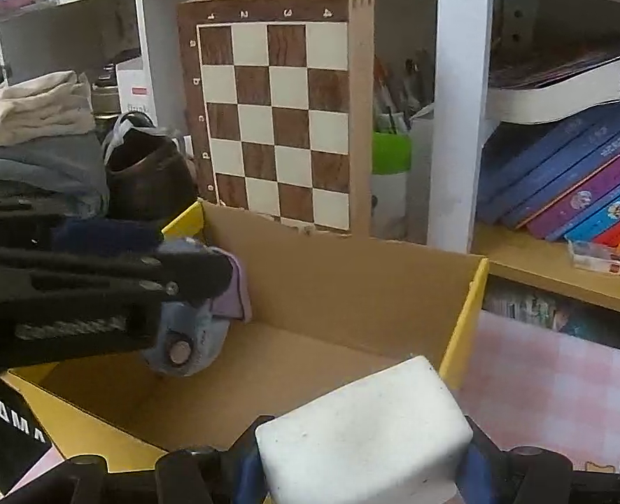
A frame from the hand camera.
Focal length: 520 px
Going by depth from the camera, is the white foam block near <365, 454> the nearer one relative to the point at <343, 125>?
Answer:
yes
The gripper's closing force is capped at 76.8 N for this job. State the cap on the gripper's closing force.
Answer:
76.8 N
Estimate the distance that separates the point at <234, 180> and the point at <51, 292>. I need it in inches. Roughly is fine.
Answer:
roughly 12 inches
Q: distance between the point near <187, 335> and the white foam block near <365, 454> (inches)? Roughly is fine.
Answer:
It comes to 5 inches.
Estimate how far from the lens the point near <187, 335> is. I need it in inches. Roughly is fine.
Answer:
It's about 9 inches away.
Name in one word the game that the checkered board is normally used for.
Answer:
Chess
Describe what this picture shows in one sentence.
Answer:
A gripper holds a white block near an open cardboard box with yellow outer sides, while another dark arm reaches into the box and shelves of household items stand behind.
